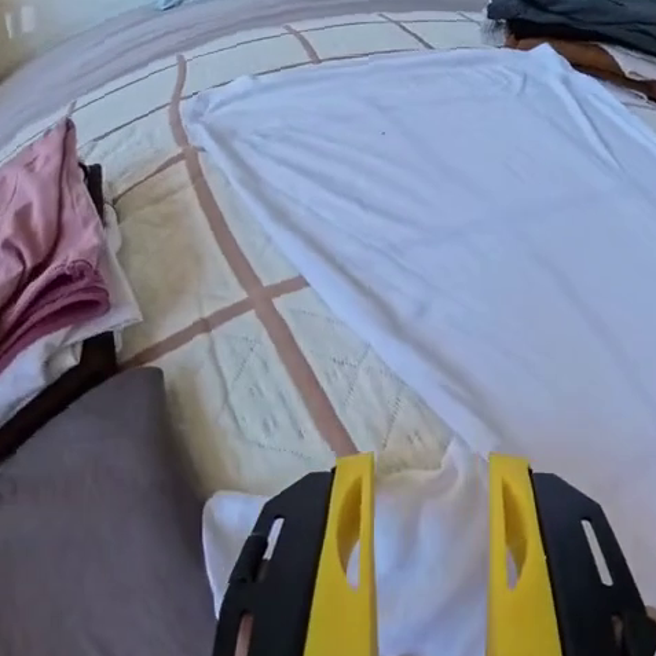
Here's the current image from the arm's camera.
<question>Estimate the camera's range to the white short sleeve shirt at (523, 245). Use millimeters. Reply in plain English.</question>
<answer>From the lens, the white short sleeve shirt at (523, 245) is about 268 mm away.</answer>
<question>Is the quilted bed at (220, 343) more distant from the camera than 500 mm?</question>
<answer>no</answer>
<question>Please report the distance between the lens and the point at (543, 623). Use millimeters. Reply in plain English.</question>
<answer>The camera depth at the point at (543, 623) is 48 mm.</answer>
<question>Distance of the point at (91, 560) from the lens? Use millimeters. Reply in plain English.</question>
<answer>The distance between the camera and the point at (91, 560) comes out to 147 mm.</answer>
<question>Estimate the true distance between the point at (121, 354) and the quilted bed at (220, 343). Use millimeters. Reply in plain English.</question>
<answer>As the crow flies, the point at (121, 354) to the quilted bed at (220, 343) is 76 mm.</answer>
